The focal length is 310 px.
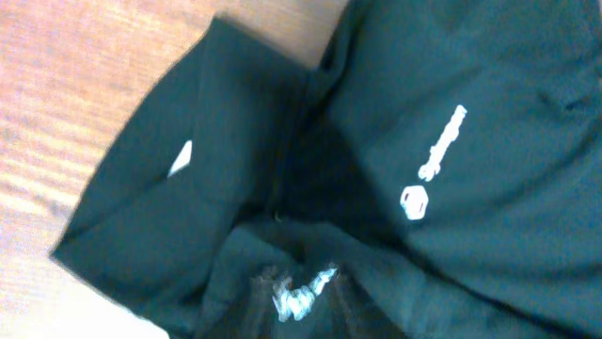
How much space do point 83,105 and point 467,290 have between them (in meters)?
0.307

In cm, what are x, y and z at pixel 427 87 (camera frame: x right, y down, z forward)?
(9.4, -6.3, 23.0)

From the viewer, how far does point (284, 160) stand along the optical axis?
0.212 metres

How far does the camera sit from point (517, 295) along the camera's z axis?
0.245 m

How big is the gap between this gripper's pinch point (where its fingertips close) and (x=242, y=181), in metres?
0.119

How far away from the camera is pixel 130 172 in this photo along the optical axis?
20.0cm

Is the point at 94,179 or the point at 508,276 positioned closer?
the point at 94,179

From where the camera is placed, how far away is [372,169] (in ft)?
0.723

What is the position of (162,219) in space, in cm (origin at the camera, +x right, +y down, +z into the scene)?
(-9.3, 3.3, 20.1)

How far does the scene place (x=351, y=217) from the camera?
0.221 metres

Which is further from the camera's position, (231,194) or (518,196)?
(518,196)

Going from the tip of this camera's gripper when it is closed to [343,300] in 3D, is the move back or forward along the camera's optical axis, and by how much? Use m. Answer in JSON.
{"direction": "back", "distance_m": 0.027}

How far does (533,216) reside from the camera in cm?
24.7

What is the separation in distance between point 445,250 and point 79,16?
30.4cm

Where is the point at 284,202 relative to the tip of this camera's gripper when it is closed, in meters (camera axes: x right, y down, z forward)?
(-0.012, -0.011, 0.120)

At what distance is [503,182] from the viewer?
0.799 feet

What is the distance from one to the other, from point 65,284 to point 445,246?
265 mm

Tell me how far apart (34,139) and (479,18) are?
1.074ft

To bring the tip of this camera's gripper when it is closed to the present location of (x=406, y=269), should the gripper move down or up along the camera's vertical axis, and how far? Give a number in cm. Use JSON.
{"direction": "down", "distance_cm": 4.1}

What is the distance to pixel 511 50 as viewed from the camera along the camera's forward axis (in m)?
0.240

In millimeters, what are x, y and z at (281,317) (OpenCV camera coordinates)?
(-4, 30, 62)

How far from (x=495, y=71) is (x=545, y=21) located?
6.4 cm

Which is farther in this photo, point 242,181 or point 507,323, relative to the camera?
point 507,323

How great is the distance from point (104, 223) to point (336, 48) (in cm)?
19.6

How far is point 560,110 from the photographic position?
25.2 centimetres
